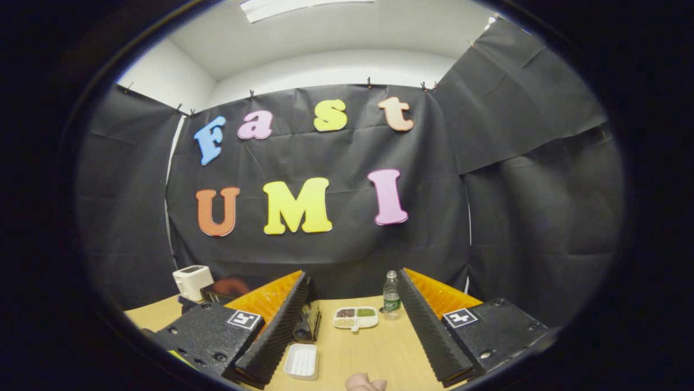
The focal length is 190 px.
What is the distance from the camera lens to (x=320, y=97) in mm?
1021

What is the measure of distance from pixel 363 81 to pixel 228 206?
4.082 ft

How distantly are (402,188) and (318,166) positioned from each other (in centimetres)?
45.2

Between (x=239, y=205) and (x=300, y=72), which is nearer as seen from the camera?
(x=239, y=205)

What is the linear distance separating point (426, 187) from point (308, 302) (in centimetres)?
80.8

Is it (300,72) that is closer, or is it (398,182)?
(398,182)

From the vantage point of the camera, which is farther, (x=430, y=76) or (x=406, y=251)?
(x=430, y=76)

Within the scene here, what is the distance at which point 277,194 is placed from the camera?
921mm

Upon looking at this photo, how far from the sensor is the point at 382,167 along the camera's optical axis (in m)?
0.94

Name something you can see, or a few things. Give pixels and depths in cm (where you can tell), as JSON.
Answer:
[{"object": "toaster", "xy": [192, 281]}, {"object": "white tray", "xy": [301, 360]}, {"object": "white divided dish", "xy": [355, 317], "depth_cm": 52.5}, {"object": "bottle", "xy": [391, 299], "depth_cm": 49.4}]

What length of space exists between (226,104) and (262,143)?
1.824 ft

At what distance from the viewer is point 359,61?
118.0 centimetres

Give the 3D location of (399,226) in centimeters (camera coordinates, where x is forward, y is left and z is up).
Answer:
(88.7, -26.2, -17.4)

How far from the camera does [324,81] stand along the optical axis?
1079 millimetres

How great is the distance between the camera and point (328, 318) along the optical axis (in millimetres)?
544

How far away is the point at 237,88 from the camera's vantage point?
1087 mm

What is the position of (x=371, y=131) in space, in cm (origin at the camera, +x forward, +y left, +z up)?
(97.1, -13.9, 40.5)

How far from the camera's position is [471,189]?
0.82m
